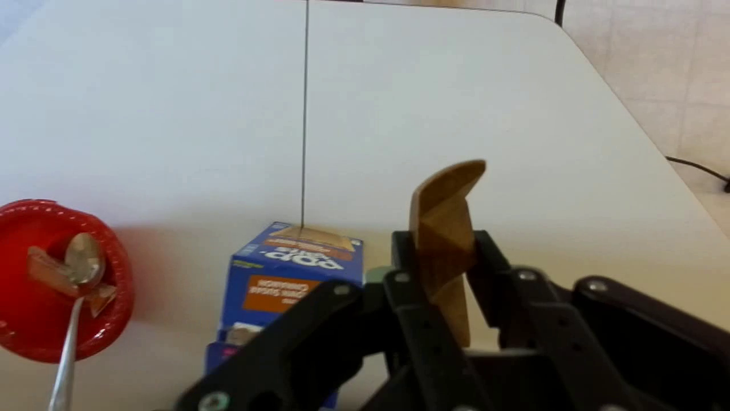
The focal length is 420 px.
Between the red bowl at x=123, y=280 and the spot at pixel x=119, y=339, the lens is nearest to the red bowl at x=123, y=280.
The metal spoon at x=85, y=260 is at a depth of 40.4 cm.
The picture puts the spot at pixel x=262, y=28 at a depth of 38.9 cm.
